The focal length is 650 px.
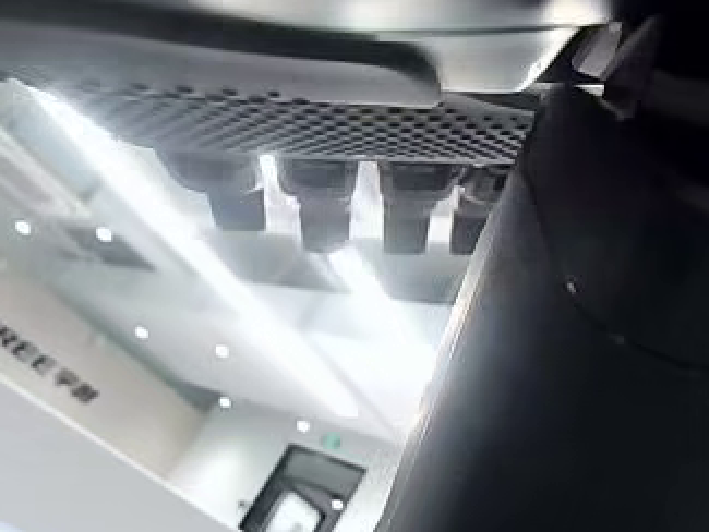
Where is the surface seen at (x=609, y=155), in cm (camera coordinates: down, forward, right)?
(-0.8, 4.7, 1.8)

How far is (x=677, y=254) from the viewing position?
0.139 ft

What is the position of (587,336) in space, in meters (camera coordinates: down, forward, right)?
(0.005, 0.046, 0.017)

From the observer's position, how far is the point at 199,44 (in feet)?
0.178

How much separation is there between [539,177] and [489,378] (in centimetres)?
1.6

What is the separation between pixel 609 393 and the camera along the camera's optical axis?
0.147 feet

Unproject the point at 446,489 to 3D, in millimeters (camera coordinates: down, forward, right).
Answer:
(19, 53, 8)

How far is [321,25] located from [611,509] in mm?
42

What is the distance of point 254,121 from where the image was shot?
92mm

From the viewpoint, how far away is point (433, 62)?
0.182ft

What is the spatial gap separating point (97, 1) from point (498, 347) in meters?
0.038

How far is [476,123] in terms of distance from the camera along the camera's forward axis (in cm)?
9.1

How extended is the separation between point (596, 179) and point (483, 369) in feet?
0.056

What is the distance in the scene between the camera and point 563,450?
47 mm

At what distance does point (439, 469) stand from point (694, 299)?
0.025m

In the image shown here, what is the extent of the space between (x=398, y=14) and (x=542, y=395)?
30 millimetres

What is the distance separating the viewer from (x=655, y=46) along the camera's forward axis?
4.6cm

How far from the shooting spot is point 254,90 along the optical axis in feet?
0.218
